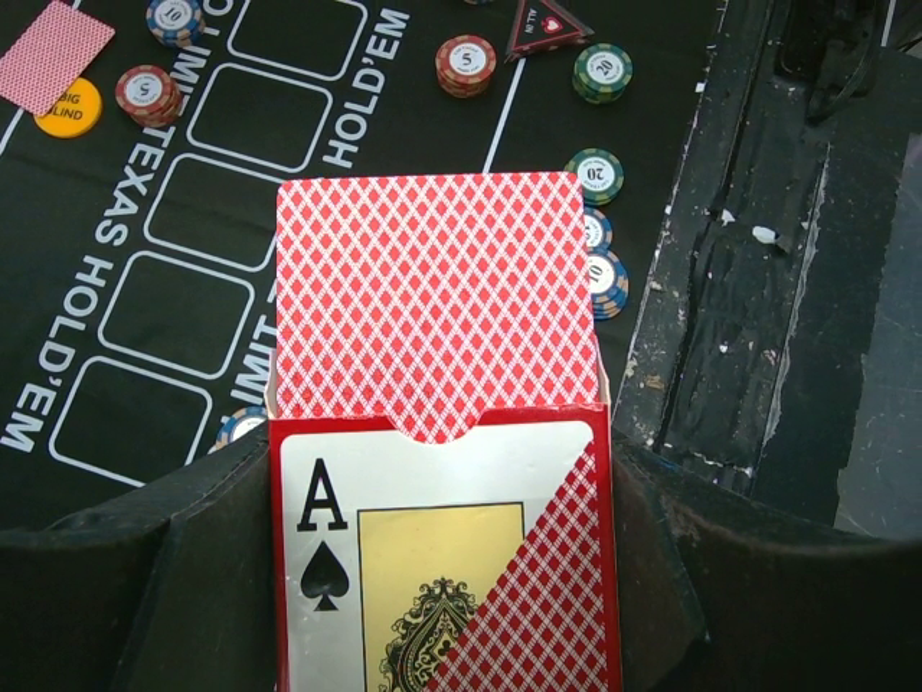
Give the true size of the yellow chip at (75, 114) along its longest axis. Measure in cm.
4.7 centimeters
